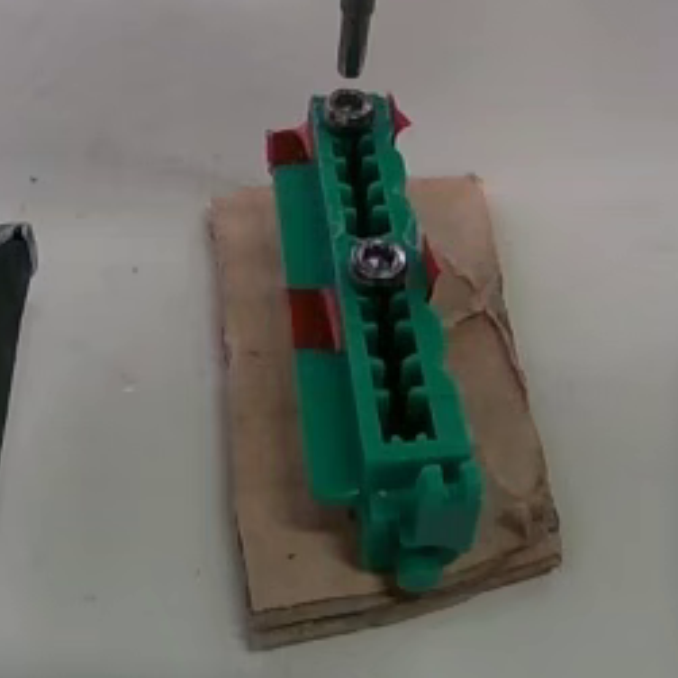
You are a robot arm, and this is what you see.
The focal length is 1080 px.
What's the distance to the green block from the camera position, in mm? Approximately 83 mm.
Give your best guess for how wide the green block is. (in mm) Approximately 14 mm.
